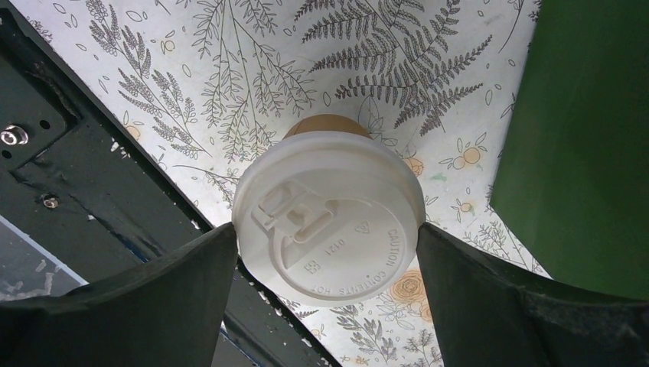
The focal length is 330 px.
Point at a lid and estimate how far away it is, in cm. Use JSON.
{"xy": [330, 213], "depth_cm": 13.6}
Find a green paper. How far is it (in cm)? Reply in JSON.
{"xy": [571, 194], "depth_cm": 16.8}
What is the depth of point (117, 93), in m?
0.213
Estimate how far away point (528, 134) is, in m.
0.202
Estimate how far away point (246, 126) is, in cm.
22.4
